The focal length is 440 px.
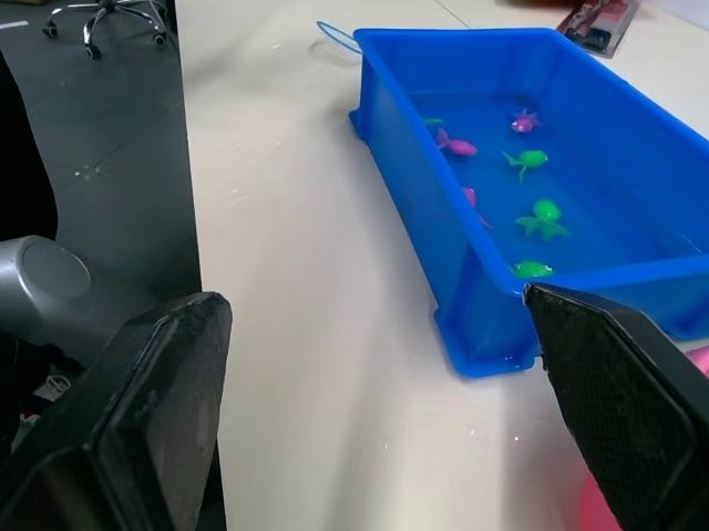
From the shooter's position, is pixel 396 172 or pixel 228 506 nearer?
pixel 228 506

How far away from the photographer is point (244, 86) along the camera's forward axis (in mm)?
430

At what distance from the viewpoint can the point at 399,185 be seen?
30.5 centimetres

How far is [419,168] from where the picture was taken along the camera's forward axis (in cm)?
26.2

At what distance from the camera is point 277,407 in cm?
22.2

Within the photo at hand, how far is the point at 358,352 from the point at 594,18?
601 mm

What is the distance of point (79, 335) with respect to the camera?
0.353 metres

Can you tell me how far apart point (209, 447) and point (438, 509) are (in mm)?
156

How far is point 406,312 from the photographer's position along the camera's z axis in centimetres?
26.4

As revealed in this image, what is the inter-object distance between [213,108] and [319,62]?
0.451ft

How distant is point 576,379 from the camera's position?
0.079 metres

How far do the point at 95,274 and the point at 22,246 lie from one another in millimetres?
78

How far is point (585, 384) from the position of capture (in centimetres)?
7.6

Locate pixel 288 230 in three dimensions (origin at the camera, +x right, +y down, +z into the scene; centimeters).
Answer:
(-4.7, -2.2, 30.5)

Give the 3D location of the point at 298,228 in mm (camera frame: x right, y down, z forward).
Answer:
(-40, -23, 306)

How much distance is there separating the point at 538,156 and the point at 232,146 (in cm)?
25.1

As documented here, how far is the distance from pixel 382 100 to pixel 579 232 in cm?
16.6

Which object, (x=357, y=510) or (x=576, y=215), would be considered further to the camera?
(x=576, y=215)

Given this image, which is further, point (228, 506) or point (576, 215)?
point (576, 215)

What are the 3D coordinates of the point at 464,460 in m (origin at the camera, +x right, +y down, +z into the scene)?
(0.053, 0.097, 0.210)

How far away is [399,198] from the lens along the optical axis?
31.0cm
